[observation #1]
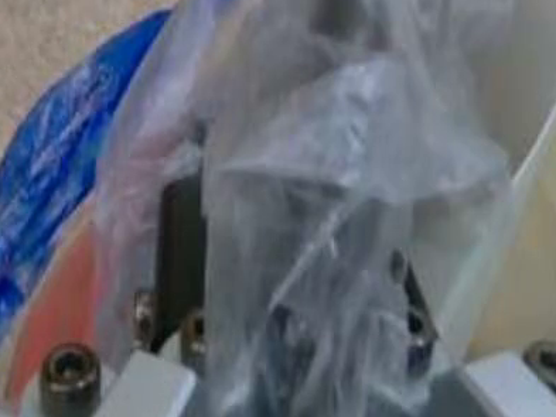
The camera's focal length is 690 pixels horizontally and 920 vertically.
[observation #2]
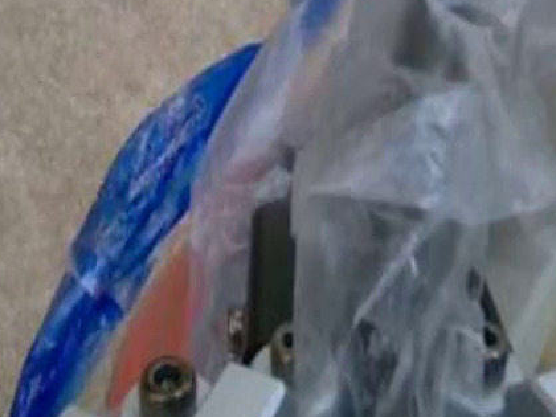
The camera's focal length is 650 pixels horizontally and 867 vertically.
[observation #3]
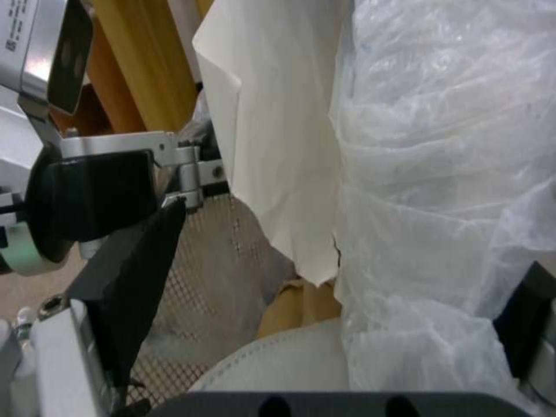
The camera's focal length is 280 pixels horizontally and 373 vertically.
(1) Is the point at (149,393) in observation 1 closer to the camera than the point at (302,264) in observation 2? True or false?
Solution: true
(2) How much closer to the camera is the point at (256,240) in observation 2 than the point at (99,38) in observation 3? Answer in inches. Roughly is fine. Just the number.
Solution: 43
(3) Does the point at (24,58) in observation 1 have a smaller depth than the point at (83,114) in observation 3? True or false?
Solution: true
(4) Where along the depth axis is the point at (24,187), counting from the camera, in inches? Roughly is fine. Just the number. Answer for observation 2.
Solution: 19
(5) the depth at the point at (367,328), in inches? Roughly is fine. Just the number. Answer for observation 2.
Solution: 4
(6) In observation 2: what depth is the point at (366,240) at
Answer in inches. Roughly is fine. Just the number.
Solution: 4
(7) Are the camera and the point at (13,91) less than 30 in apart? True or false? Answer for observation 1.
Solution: true
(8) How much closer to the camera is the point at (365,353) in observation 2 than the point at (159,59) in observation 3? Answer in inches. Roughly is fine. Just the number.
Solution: 50
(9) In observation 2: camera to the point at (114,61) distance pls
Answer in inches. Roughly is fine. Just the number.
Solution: 23
